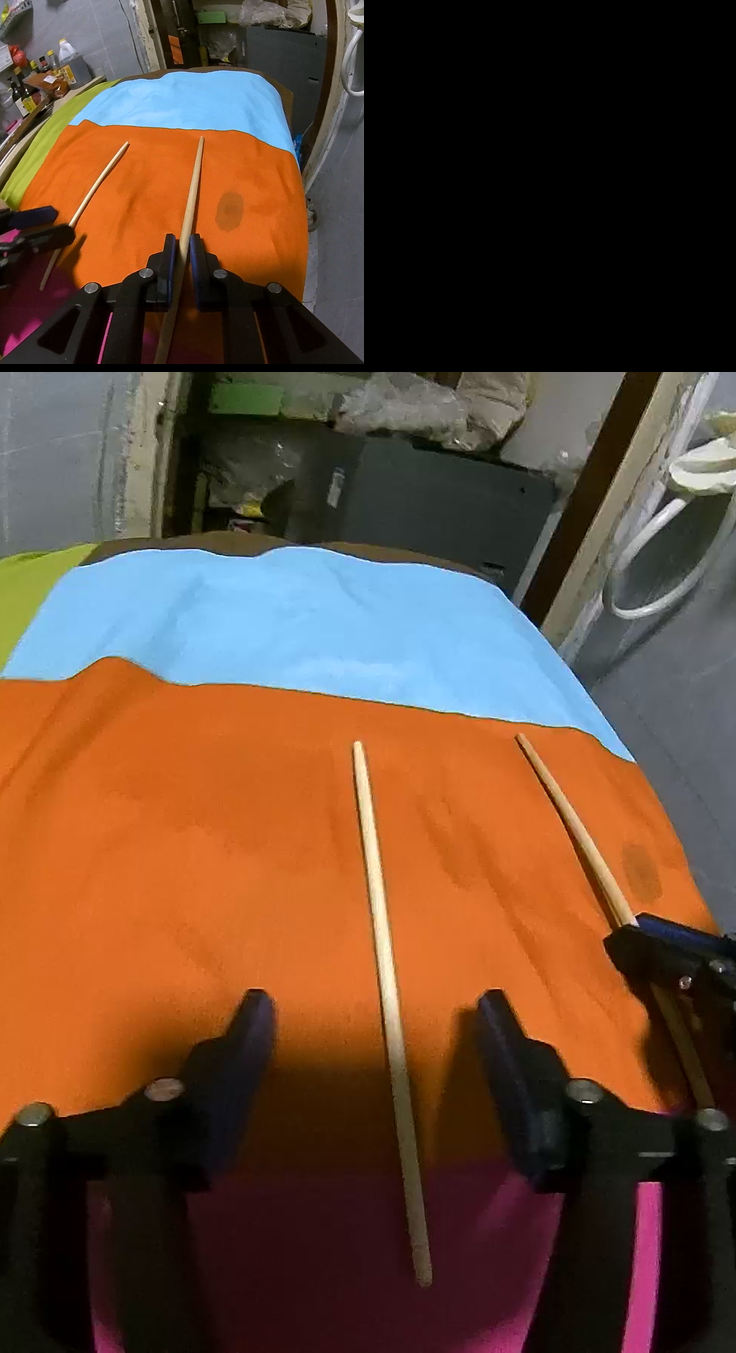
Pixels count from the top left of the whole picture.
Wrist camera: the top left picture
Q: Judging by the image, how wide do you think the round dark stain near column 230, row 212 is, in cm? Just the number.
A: 2.1
